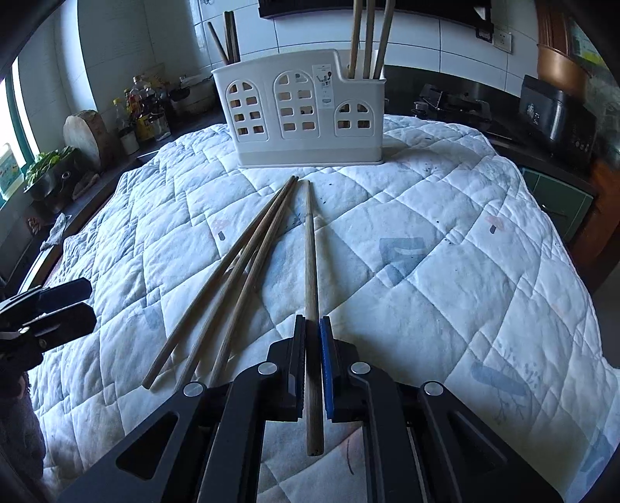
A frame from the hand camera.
lens-to-quilt located at [426, 217] distance ... 7.8 inches
the single chopstick located at [310, 248] camera distance ... 6.9 inches
the white utensil holder located at [306, 112] camera range ... 8.9 inches
the spot at [421, 111] depth ... 19.2 inches
the spot at [171, 134] distance from viewpoint ... 26.3 inches
Euclidean the quilt located at [426, 217]–the white utensil holder located at [306, 112] ... 6.6 inches
